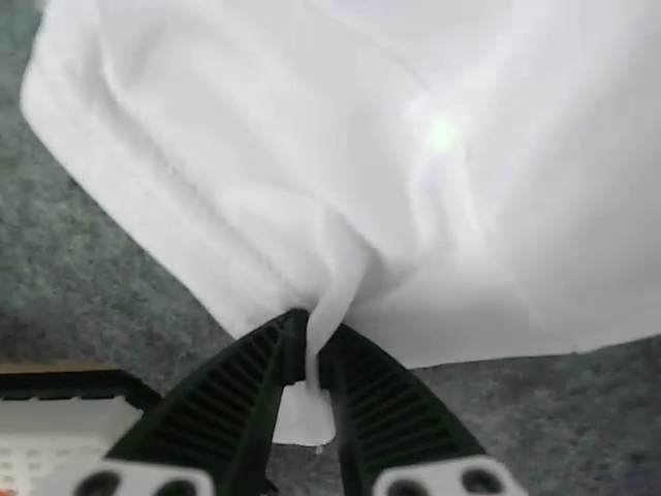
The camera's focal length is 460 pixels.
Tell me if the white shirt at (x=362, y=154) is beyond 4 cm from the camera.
yes
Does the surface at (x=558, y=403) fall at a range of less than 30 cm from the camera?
yes
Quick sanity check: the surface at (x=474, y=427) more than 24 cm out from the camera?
no
